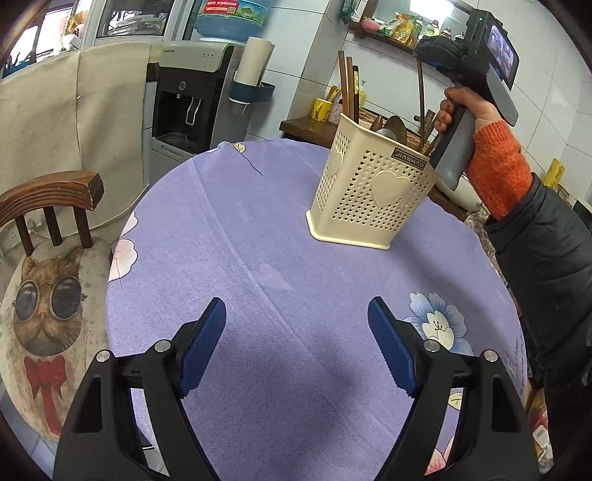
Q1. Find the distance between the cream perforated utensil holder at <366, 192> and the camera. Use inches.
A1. 10.1 in

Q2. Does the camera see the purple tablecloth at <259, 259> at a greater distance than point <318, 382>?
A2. Yes

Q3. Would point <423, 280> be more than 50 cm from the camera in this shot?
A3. No

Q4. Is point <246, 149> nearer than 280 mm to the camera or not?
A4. No

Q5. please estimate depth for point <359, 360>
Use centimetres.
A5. 18.5 cm

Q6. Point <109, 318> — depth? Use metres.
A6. 0.137 m

